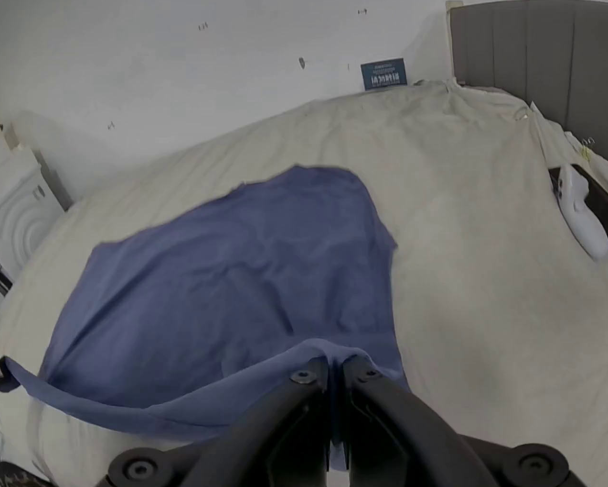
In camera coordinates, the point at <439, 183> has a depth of 36 cm.
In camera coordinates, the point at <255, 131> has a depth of 87 cm.
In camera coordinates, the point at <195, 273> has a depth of 39 cm.
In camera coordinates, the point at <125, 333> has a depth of 34 cm.
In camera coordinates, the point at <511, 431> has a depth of 13 cm.
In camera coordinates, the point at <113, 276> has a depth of 46 cm.
